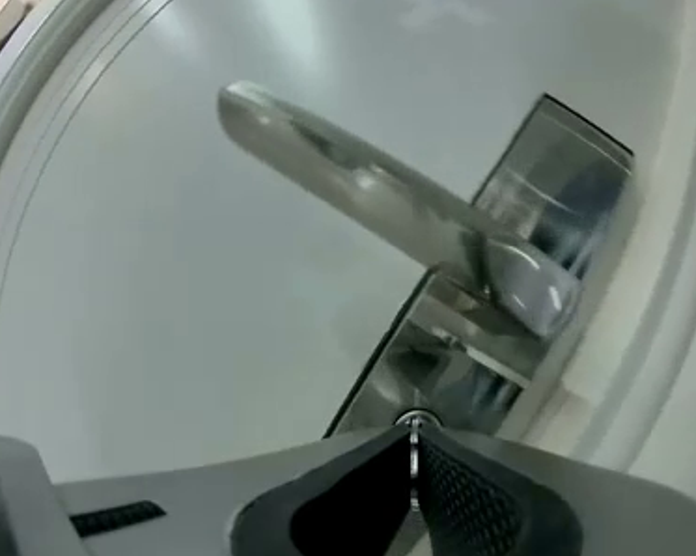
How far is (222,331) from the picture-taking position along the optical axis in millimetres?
155

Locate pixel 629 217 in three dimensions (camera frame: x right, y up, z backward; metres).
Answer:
(0.145, 0.035, -0.100)

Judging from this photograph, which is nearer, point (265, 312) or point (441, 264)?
point (441, 264)

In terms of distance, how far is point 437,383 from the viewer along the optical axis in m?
0.11

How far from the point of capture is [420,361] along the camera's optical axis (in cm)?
11.8

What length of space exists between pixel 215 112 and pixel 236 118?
128 millimetres

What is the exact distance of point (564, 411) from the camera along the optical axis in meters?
0.09

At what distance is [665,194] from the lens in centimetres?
8.5

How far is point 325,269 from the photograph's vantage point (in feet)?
0.47

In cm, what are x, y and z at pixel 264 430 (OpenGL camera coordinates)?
(-4.8, -8.0, -14.1)

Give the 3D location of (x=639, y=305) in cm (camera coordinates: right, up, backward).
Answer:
(12.2, -1.1, -7.9)

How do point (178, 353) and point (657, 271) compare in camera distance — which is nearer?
point (657, 271)

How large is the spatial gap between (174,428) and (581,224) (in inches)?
10.24

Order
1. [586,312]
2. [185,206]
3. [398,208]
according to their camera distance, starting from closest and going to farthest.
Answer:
[398,208] < [586,312] < [185,206]

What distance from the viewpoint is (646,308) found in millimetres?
75

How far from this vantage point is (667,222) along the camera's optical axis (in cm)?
7.9

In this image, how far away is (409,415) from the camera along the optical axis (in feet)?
0.38

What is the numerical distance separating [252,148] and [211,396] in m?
0.13

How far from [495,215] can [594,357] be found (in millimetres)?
82

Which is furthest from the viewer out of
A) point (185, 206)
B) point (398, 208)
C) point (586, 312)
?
point (185, 206)

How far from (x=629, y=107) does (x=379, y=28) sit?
178 millimetres

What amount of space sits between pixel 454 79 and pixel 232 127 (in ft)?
0.43
